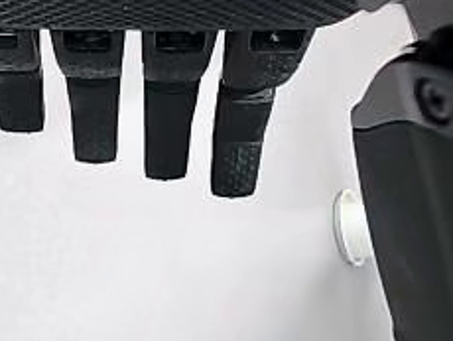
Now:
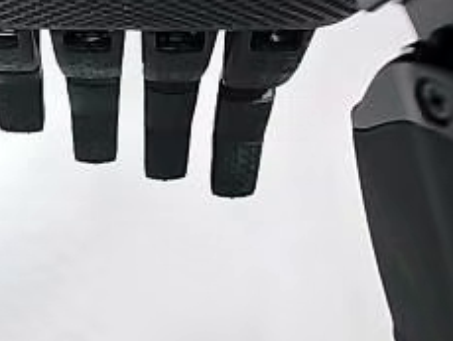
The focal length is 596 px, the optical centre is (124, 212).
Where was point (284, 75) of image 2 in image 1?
on the gripper
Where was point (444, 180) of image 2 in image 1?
on the gripper
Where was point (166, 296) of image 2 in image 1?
out of view
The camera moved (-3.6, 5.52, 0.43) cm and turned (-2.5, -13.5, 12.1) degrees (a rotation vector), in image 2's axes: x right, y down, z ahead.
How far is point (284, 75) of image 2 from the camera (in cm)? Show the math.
Match in image 1: it moves with the camera, so can't triangulate
Depth ≈ 12.8 cm
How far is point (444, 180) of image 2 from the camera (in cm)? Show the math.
Match in image 1: it moves with the camera, so can't triangulate
Depth ≈ 6.4 cm
